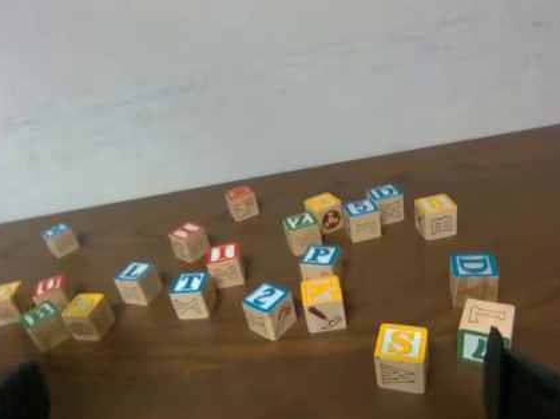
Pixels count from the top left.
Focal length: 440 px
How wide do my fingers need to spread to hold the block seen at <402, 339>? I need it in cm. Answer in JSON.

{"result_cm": 3.1}

